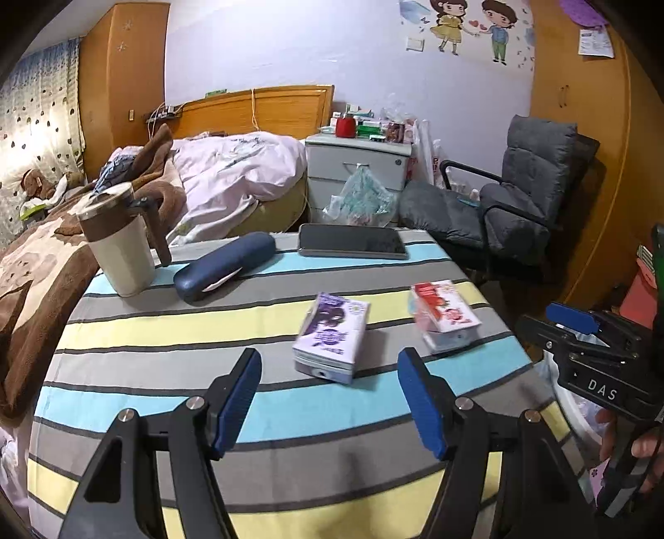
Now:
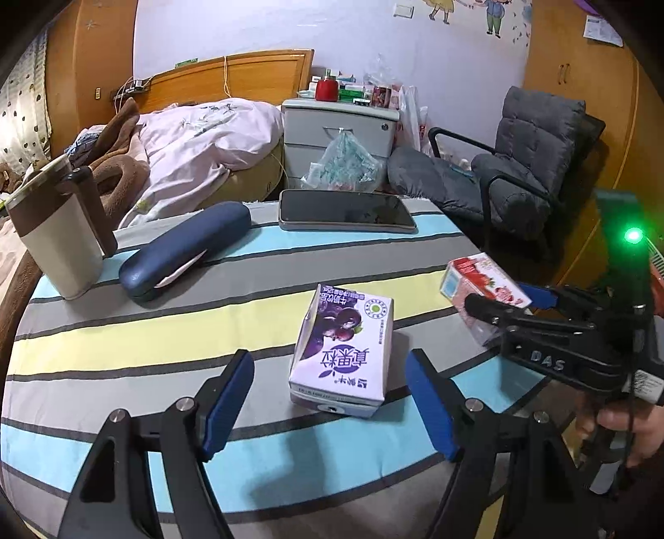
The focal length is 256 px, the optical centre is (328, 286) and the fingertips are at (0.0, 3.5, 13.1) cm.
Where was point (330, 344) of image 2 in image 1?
[322, 328]
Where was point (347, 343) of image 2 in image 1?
[333, 328]
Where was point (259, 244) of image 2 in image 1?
[282, 265]
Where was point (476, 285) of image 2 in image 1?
[428, 304]
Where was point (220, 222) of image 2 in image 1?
[252, 248]
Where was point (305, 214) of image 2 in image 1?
[319, 244]
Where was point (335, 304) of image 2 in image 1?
[329, 304]
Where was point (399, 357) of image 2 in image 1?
[376, 346]
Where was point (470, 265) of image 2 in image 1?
[431, 289]
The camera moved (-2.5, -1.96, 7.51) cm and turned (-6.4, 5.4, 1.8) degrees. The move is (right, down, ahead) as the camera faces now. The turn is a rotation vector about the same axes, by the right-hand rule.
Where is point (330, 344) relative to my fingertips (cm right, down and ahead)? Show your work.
Same point in image 1: (322, 328)
Lens distortion: small
With the camera's turn undone = (322, 328) rotated by (6.4, -5.4, -1.8) degrees = (299, 300)
Shift in y = 300 − 344 = -44 px
Pixels from centre = 300 − 286 = 14 px
Depth = (focal length × move down − pixels from centre × move ahead) ÷ shift = (256 × (-1.96) − 14 × 7.51) ÷ (-44) = (-501.76 − 105.14) ÷ (-44) = -606.9 ÷ (-44) = 13.8 cm
Right of the camera = (x − centre x) × depth ÷ focal length = (330 − 328) × 13.8 ÷ 256 = 0.1 cm
Down from the camera = (y − centre y) × depth ÷ focal length = (344 − 286) × 13.8 ÷ 256 = 3.1 cm
Offset = (right, down, depth) − fingertips = (0.1, 3.1, 13.8) − (0.0, 3.5, 13.1) = (0.1, -0.4, 0.7) cm
Is that point where the fingertips would close? maybe
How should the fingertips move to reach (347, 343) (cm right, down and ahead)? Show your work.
Same point in image 1: (333, 328)
Lens distortion: small
With the camera's turn undone = (333, 328) rotated by (6.4, -5.4, -1.8) degrees = (310, 299)
Shift in y = 299 − 343 = -44 px
Pixels from centre = 299 − 286 = 13 px
Depth = (focal length × move down − pixels from centre × move ahead) ÷ shift = (256 × (-1.96) − 13 × 7.51) ÷ (-44) = (-501.76 − 97.63) ÷ (-44) = -599.39 ÷ (-44) = 13.6 cm
Right of the camera = (x − centre x) × depth ÷ focal length = (347 − 328) × 13.6 ÷ 256 = 1.0 cm
Down from the camera = (y − centre y) × depth ÷ focal length = (343 − 286) × 13.6 ÷ 256 = 3.0 cm
Offset = (right, down, depth) − fingertips = (1.0, 3.0, 13.6) − (0.0, 3.5, 13.1) = (1.0, -0.5, 0.5) cm
Is that point where the fingertips would close? maybe
